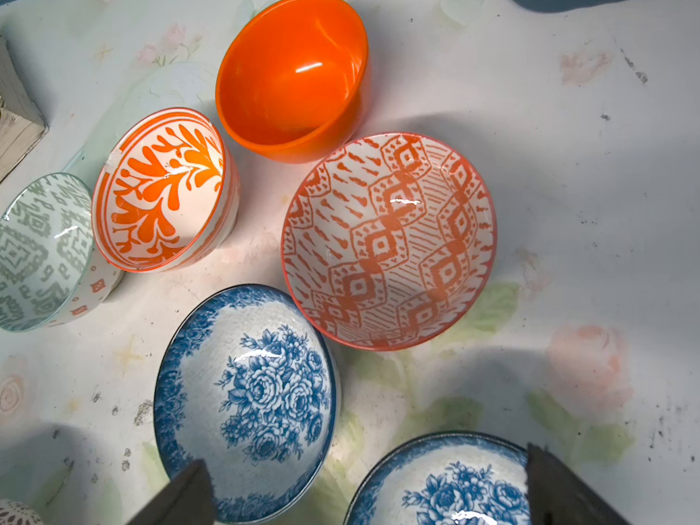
In camera coordinates, the spot at pixel (509, 56) has a depth of 0.258 m.
In camera coordinates, the spot at pixel (14, 262) has a depth of 0.307 m.
In camera coordinates, the spot at pixel (421, 411) has a depth of 0.224 m.
In camera coordinates, the spot at pixel (637, 472) has a depth of 0.184 m.
In camera coordinates, the spot at pixel (667, 316) has a depth of 0.194 m.
